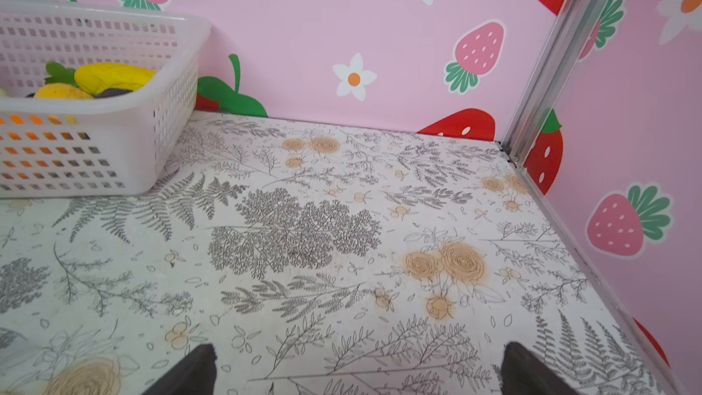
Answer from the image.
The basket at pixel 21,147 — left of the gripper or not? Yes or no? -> Yes.
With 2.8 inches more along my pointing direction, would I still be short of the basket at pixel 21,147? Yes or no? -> Yes.
